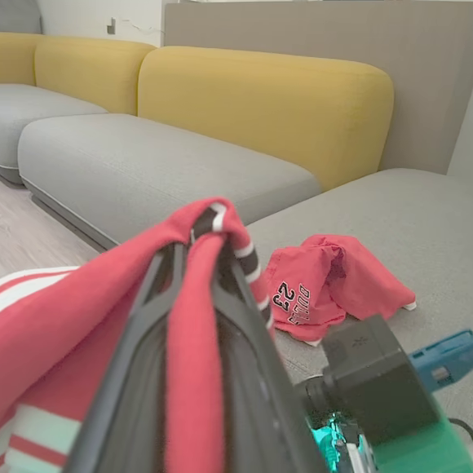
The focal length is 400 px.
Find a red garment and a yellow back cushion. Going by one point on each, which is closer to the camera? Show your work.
Red garment: pixel (329, 281), depth ≈ 52.7 cm
Yellow back cushion: pixel (300, 108), depth ≈ 134.5 cm
Compare the depths: 52.7 < 134.5
Closer: red garment
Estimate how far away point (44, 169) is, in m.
1.507
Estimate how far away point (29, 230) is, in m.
1.450
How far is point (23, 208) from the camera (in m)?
1.614
